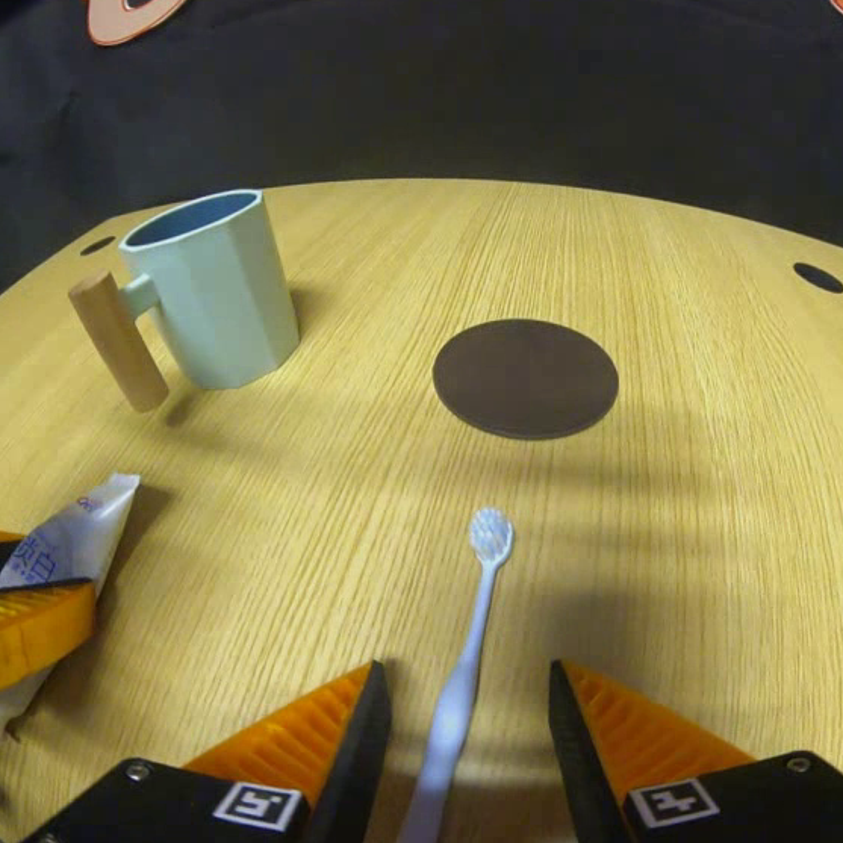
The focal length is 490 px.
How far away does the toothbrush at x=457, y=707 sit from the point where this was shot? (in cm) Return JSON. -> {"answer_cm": 13.2}
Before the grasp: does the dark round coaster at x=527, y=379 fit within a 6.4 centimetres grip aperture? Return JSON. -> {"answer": false}
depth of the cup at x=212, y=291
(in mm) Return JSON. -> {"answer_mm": 189}
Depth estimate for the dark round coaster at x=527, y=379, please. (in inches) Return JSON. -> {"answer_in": 9.2}
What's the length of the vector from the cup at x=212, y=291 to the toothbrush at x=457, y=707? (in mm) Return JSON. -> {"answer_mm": 216}
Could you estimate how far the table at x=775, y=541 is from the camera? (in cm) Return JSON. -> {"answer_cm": 16.9}
